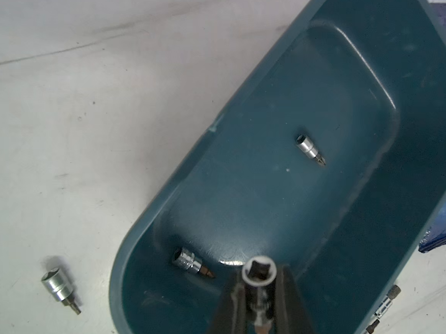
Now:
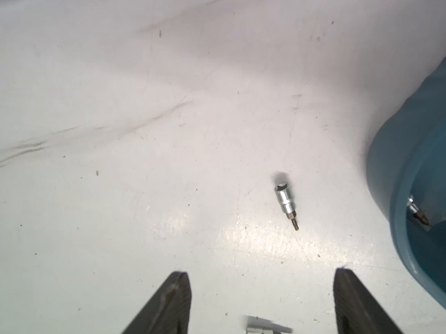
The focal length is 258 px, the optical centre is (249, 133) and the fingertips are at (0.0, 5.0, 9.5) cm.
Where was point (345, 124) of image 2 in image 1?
[123, 197]
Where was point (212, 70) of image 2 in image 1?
out of view
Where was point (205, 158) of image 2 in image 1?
out of view
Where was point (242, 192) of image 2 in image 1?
[3, 287]
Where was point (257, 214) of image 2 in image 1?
[27, 308]
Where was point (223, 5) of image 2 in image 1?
out of view
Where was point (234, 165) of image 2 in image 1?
out of view
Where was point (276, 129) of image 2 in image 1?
[40, 212]
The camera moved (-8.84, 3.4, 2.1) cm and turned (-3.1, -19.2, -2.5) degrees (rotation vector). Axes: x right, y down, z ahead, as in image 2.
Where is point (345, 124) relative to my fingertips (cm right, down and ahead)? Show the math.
In image 1: (123, 197)
Lens distortion: small
Without the rotation = (123, 197) rotated by (3.1, 19.2, 2.5) degrees = (217, 174)
Disparity in x = 217 - 345 = -128 px
Pixels from centre = 217 - 249 = -32 px
Depth = (focal length * move right - pixels from centre * move ahead) / disparity = (258 * (-8.84) - (-32) * 2.1) / (-128) = (-2280.72 - (-67.2)) / (-128) = -2213.52 / (-128) = 17.3 cm
Right of the camera = (x - centre x) * depth / focal length = (345 - 249) * 17.3 / 258 = 6.4 cm
Down from the camera = (y - centre y) * depth / focal length = (124 - 133) * 17.3 / 258 = -0.6 cm
Offset = (right, down, depth) - fingertips = (6.4, -0.6, 17.3) - (0.0, 5.0, 9.5) = (6.4, -5.6, 7.8) cm
If I closed now, would that point be between the fingertips? no
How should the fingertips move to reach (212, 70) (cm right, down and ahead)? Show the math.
In image 1: out of view, so can't triangulate
Estimated depth ~ 16.4 cm
Right of the camera ~ -2.4 cm
Down from the camera ~ -3.8 cm
Offset = (right, down, depth) - fingertips = (-2.4, -3.8, 16.4) - (0.0, 5.0, 9.5) = (-2.4, -8.8, 6.9) cm
If I closed now, would that point be between the fingertips? no
